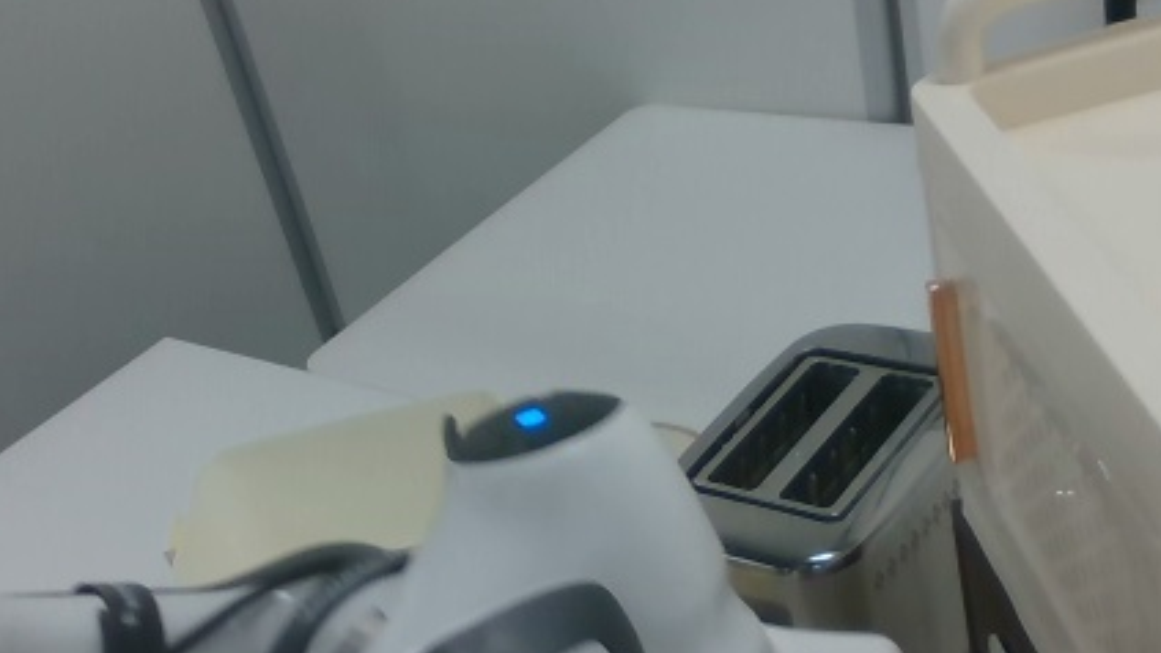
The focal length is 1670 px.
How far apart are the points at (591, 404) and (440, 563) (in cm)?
8.2
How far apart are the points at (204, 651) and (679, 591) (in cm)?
18.5
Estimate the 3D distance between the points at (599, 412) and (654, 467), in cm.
2.9
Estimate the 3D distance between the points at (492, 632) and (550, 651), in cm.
2.1
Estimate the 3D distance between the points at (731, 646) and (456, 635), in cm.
12.2
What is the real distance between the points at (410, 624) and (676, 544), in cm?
10.5
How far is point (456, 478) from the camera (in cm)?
61.1
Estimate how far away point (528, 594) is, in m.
0.593
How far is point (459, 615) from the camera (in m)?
0.585
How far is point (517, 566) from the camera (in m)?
0.593
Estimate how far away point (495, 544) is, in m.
0.595
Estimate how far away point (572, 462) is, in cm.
59.8
